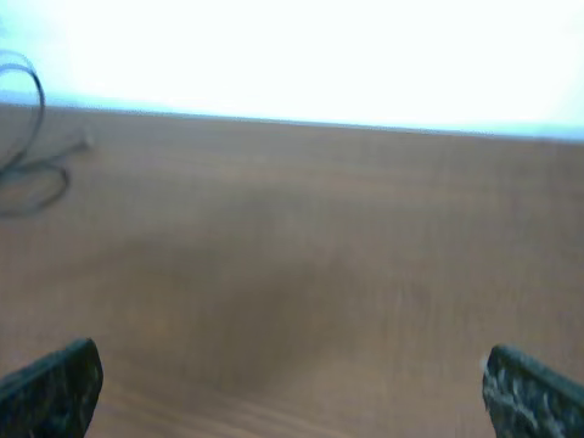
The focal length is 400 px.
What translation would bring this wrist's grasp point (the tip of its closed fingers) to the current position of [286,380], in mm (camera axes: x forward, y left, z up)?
(210, 5, -90)

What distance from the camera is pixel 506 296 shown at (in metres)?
0.335

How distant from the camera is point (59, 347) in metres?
0.344

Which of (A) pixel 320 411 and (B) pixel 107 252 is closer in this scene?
(A) pixel 320 411

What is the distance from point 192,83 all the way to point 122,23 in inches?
4.64

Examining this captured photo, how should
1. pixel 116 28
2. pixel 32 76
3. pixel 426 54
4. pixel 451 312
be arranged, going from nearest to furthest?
pixel 451 312, pixel 426 54, pixel 116 28, pixel 32 76

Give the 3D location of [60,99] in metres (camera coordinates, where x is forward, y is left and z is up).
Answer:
(0.672, 0.395, 0.204)

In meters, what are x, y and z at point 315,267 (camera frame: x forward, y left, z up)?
(0.377, -0.023, -0.046)

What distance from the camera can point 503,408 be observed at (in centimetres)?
8.7

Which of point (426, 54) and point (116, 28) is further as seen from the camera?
point (116, 28)

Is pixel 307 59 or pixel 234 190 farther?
pixel 307 59

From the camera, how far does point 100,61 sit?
1.949ft

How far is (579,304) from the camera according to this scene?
1.058 feet

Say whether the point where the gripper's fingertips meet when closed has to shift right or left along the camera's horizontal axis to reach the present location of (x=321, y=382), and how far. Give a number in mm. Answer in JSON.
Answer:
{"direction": "right", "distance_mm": 22}

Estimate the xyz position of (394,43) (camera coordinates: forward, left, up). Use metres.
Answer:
(0.459, -0.120, 0.206)

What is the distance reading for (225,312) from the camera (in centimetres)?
35.3

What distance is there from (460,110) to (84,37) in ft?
1.750

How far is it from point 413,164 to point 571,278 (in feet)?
0.650

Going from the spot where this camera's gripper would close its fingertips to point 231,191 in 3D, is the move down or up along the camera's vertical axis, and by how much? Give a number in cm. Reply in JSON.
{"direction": "up", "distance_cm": 6.7}

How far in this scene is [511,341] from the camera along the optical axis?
0.307 metres

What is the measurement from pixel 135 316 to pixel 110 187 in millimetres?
204

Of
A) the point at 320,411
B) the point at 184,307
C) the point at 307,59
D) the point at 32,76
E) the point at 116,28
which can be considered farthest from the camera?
the point at 32,76

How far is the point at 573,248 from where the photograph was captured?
361mm

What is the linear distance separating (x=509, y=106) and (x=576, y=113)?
0.074 m

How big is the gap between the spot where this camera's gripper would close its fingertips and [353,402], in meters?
0.222

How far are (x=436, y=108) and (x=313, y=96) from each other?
0.161m

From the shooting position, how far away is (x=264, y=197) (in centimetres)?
45.2
